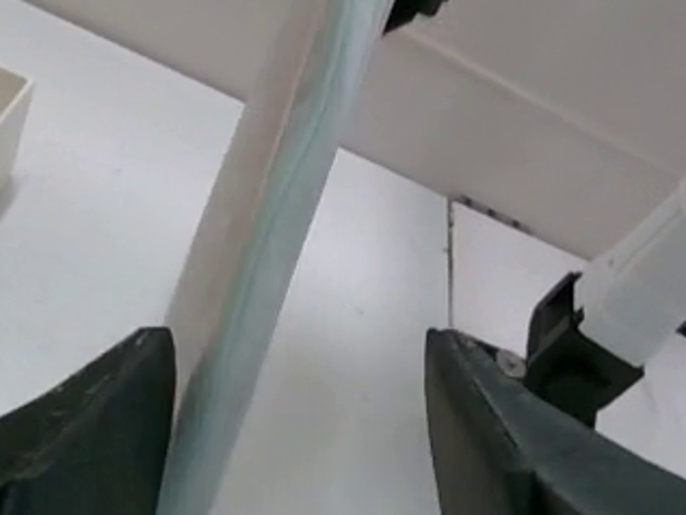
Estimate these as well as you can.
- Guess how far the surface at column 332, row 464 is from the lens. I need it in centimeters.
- About 57.3 cm from the camera.
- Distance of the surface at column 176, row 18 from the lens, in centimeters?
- It's about 79.0 cm away.
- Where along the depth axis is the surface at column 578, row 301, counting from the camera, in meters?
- It's roughly 0.564 m from the lens.
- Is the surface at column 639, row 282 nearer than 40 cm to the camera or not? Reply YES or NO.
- NO.
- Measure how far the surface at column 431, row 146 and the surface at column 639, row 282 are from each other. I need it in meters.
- That's roughly 0.362 m.
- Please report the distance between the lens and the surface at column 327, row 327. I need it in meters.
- The surface at column 327, row 327 sits about 0.665 m away.
